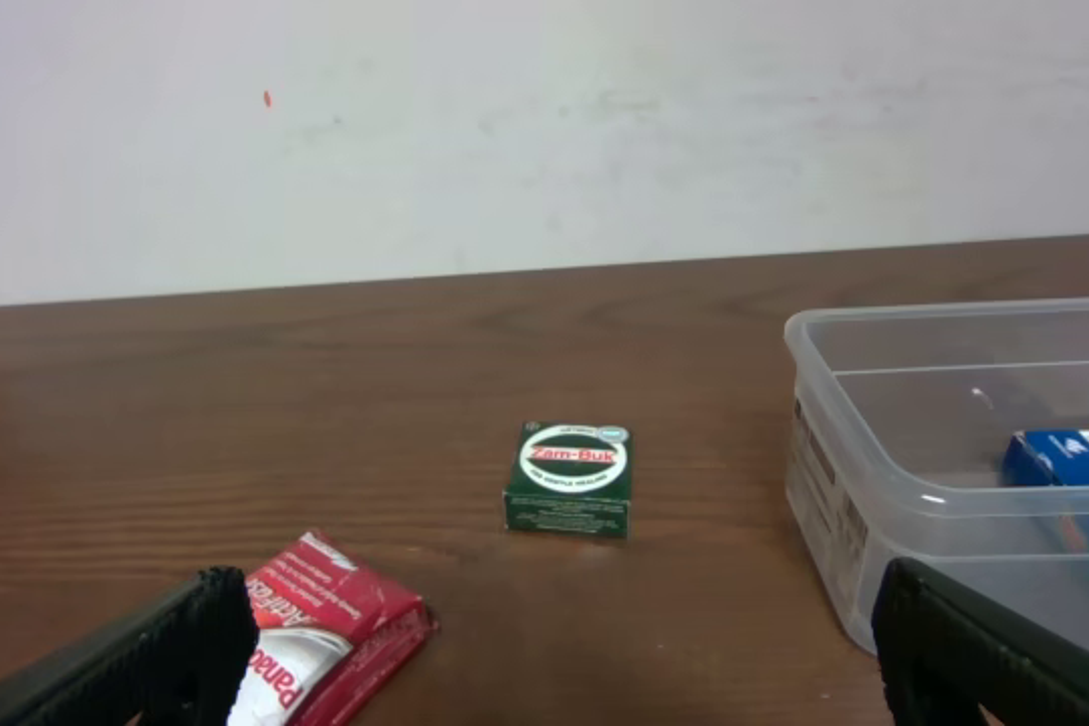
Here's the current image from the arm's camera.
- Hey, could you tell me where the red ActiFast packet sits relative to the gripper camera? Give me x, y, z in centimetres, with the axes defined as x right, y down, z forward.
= (-7.8, 9.8, 24.9)
